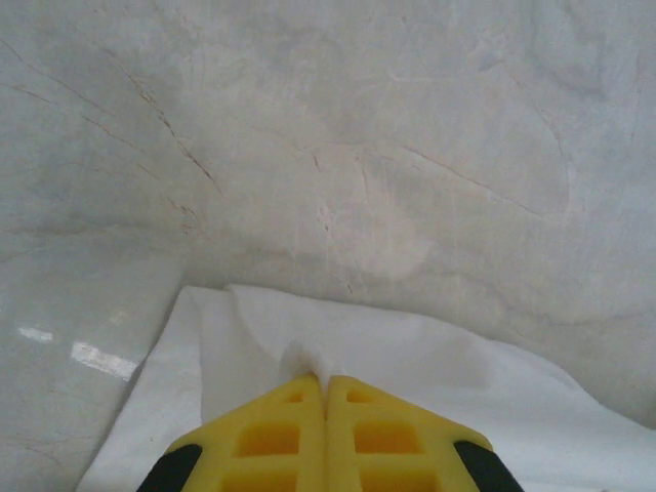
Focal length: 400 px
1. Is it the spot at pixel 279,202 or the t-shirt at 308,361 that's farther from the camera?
the spot at pixel 279,202
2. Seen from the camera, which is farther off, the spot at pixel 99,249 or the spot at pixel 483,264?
the spot at pixel 483,264
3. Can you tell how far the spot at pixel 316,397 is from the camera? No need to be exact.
0.08 meters
